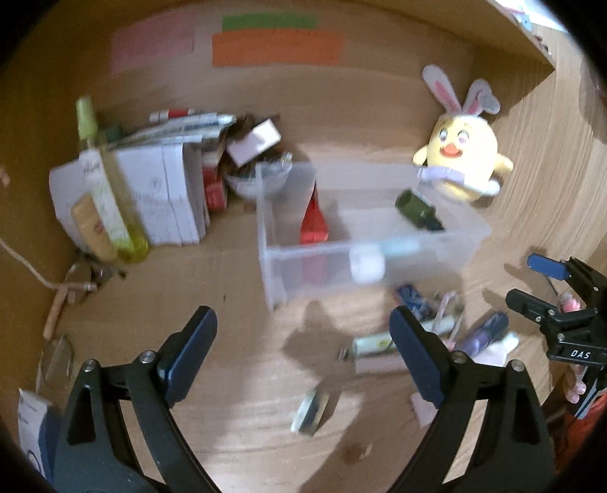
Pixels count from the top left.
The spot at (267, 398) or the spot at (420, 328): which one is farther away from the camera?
the spot at (267, 398)

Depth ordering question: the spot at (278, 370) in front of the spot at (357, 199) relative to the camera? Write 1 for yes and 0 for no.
1

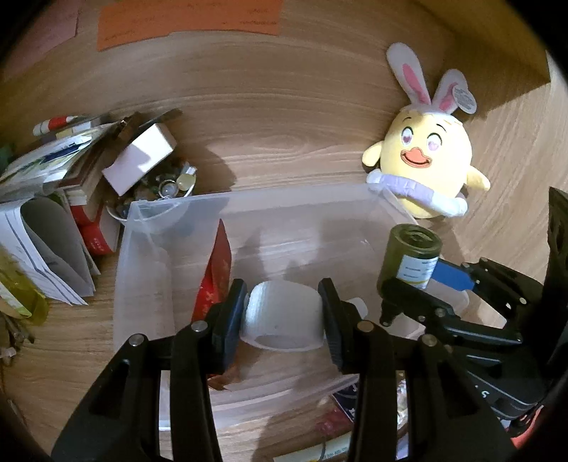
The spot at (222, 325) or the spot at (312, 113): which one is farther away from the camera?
the spot at (312, 113)

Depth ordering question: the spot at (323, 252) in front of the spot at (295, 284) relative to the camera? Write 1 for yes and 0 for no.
0

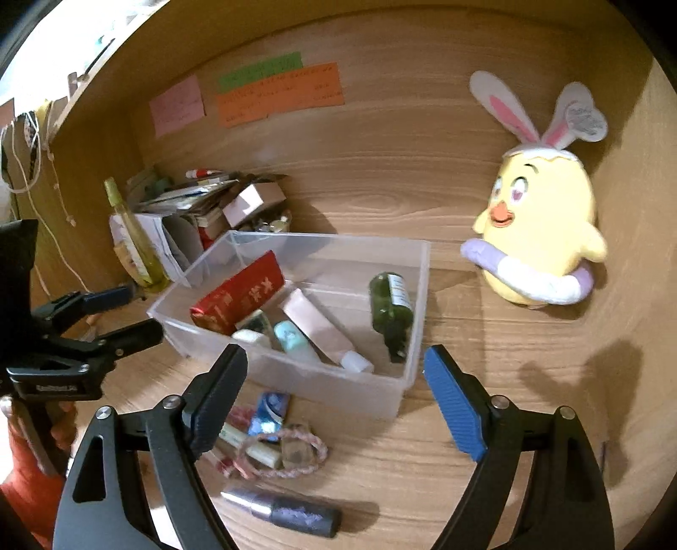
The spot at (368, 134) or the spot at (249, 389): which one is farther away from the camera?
the spot at (368, 134)

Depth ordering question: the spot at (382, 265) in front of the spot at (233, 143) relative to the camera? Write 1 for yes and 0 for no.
1

